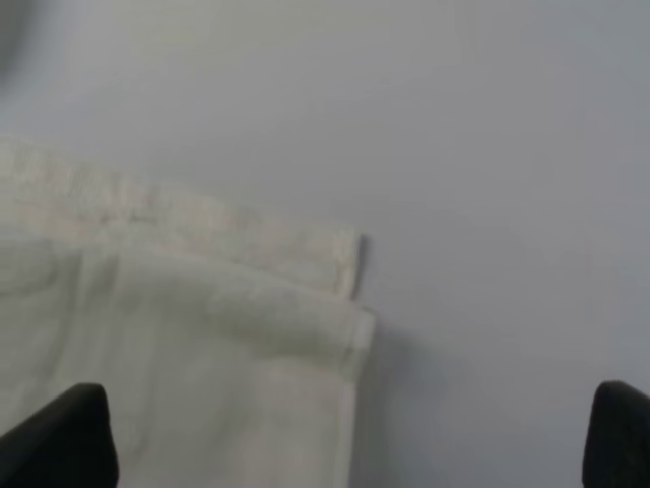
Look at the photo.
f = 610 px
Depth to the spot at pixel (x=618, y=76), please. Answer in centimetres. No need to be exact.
32 centimetres or so.
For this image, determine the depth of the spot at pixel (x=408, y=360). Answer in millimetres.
Somewhere near 234 millimetres.
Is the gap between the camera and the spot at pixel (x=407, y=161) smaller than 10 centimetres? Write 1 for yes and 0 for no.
0
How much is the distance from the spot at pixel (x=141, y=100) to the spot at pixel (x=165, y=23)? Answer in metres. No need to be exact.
It's about 0.04 metres.
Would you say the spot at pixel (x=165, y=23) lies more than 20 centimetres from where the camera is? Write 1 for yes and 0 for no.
1
